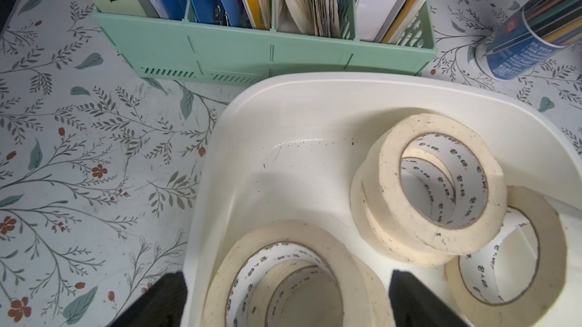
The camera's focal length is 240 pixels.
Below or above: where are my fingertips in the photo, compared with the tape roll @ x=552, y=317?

Above.

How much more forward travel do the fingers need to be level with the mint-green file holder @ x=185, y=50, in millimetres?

204 millimetres.

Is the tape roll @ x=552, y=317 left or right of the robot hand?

Right.

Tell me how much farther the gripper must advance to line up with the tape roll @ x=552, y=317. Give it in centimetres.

3 centimetres.

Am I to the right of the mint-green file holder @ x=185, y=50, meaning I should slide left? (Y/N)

Y.

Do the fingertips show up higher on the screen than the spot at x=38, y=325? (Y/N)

Y.

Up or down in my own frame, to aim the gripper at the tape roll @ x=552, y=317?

Down.

